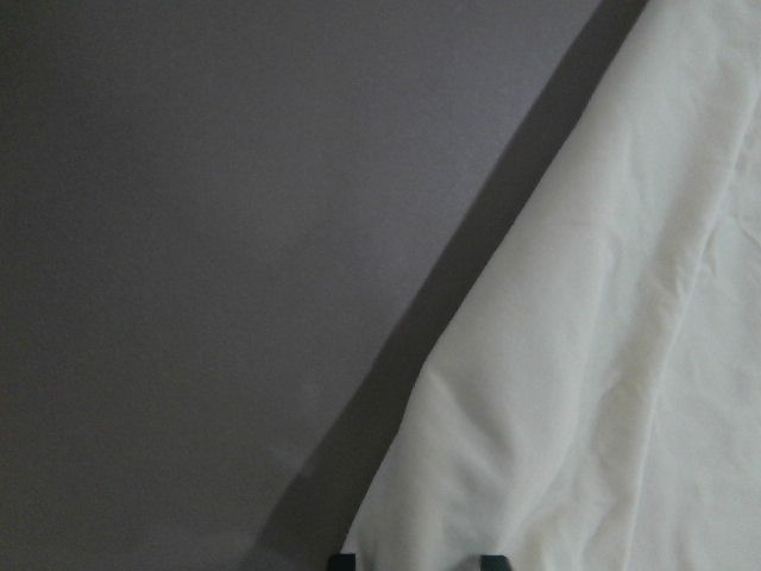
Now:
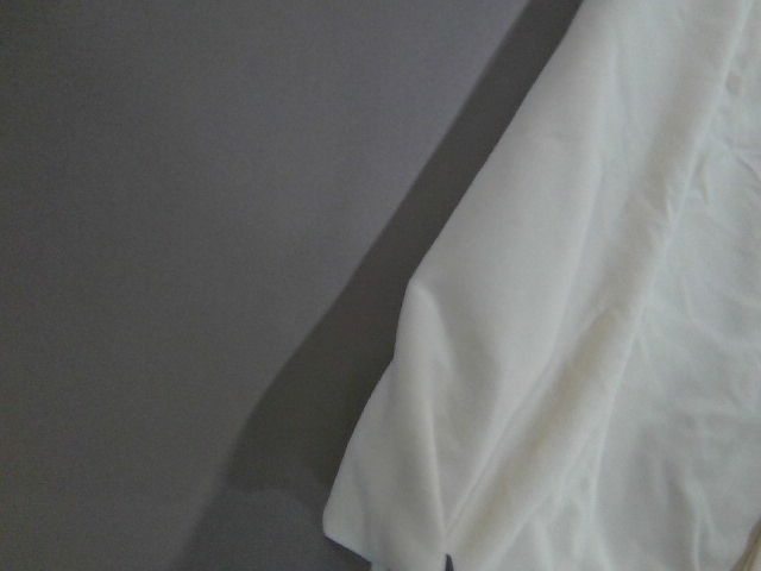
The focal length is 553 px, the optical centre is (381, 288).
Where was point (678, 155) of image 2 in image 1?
[689, 234]
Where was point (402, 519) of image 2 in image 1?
out of view
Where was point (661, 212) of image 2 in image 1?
[673, 292]
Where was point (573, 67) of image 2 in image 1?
[592, 156]
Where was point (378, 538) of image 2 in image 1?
out of view
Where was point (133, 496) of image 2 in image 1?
out of view
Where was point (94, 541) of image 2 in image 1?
out of view
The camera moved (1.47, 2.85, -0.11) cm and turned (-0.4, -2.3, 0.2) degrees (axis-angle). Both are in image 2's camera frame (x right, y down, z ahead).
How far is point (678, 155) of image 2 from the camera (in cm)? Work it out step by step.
Match in image 1: (689, 234)
Lens distortion: small
Without the rotation = (689, 234) rotated by (0.4, 2.3, -0.2) degrees = (719, 228)
Parallax in y = 228 − 155 = 73 px
Pixels from centre = 228 − 288 = -60 px
Depth = (focal length × move down − pixels from centre × move ahead) / parallax = (553 × 2.85 − (-60) × (-0.11)) / 73 = (1576.05 − 6.6) / 73 = 1569.45 / 73 = 21.5 cm
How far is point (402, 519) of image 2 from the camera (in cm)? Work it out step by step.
Match in image 1: out of view, so can't triangulate
Estimated depth ≈ 14.9 cm
